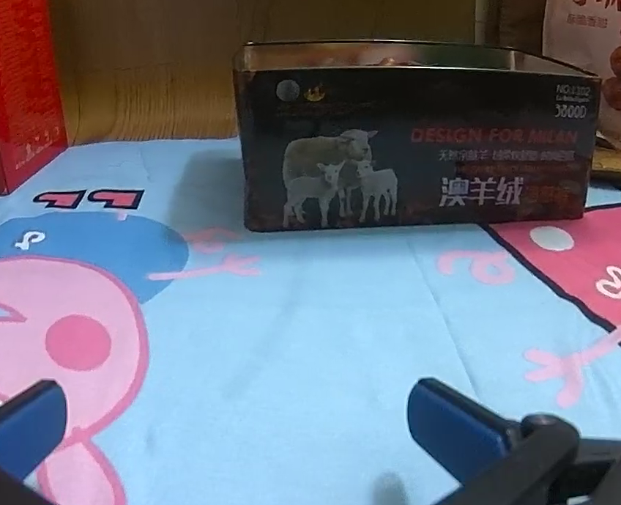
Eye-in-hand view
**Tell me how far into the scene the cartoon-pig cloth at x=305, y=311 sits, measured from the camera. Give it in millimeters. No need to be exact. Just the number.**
226

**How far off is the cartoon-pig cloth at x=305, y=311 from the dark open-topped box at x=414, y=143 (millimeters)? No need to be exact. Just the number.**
105

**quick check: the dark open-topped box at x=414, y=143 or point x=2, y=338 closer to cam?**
point x=2, y=338

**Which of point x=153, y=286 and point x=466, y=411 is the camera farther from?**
point x=153, y=286

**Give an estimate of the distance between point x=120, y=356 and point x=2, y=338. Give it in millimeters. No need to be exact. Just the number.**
58

